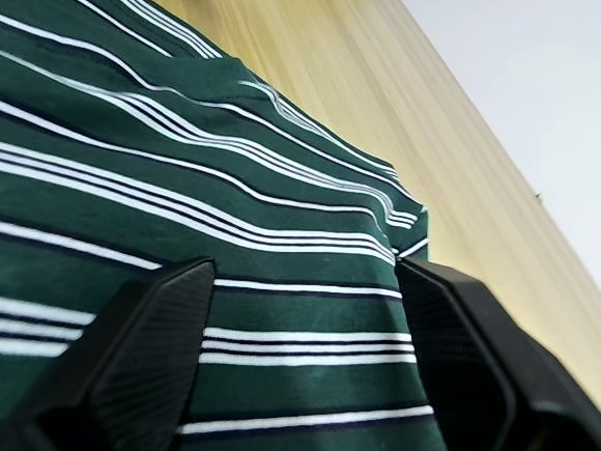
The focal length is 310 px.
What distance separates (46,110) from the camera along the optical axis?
0.334 feet

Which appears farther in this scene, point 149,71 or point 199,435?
point 149,71

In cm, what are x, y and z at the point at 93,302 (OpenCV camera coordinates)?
(-5.4, 2.0, 8.4)

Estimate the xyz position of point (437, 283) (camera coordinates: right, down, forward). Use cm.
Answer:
(3.2, 1.3, 7.1)

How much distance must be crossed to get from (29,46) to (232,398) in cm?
14.1

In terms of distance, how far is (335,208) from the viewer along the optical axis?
157 mm

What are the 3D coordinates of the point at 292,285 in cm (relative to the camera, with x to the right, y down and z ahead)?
(-0.3, 2.3, 11.7)

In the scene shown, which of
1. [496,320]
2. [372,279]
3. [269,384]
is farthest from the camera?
[372,279]

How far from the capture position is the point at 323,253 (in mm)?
132

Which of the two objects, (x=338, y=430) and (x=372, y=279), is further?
(x=372, y=279)

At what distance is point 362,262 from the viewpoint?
13.7cm

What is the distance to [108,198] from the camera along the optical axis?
0.327 ft

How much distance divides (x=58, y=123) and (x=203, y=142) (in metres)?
0.048

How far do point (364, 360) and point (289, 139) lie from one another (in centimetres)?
11.8

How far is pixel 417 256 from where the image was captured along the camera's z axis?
183 mm

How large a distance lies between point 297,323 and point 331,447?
0.037 meters

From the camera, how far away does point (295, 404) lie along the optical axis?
0.094m

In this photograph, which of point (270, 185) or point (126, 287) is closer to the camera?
point (126, 287)

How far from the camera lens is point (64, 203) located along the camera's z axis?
9.2 cm

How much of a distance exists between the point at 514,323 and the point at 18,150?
0.133 meters

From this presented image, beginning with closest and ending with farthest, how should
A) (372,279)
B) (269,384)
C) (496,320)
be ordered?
1. (496,320)
2. (269,384)
3. (372,279)

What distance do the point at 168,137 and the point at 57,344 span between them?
8.0 cm

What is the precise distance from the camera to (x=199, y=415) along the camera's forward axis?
0.267 ft
